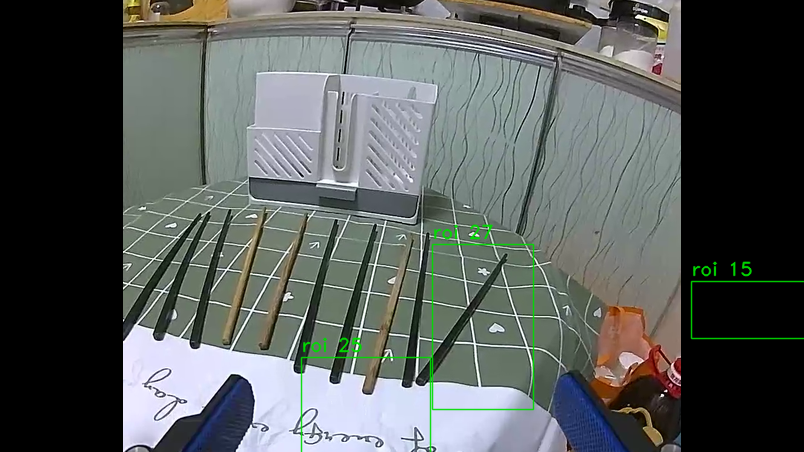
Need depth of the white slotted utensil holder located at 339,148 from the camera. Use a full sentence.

The estimated depth of the white slotted utensil holder located at 339,148 from the camera is 46.6cm.

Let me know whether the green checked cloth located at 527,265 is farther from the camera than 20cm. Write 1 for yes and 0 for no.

1

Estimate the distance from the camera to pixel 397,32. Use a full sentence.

Pixel 397,32 appears at a camera distance of 73.0cm.

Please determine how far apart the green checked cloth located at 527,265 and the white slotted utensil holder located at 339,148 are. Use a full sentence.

The 3D distance between the green checked cloth located at 527,265 and the white slotted utensil holder located at 339,148 comes to 27.6cm.

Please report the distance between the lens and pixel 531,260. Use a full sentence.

Pixel 531,260 appears at a camera distance of 44.8cm.

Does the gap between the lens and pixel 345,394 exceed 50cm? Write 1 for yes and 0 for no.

0

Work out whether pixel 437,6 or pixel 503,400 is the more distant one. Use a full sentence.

Of pixel 437,6 and pixel 503,400, the one sitting further away is pixel 437,6.

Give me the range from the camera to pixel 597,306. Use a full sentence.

The distance from the camera to pixel 597,306 comes out to 44.1cm.

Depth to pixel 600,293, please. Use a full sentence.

The depth of pixel 600,293 is 78.2cm.

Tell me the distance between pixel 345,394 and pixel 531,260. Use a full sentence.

The segment joining pixel 345,394 and pixel 531,260 has a length of 30.3cm.

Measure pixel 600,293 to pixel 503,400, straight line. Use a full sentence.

From pixel 600,293 to pixel 503,400 it is 66.6cm.

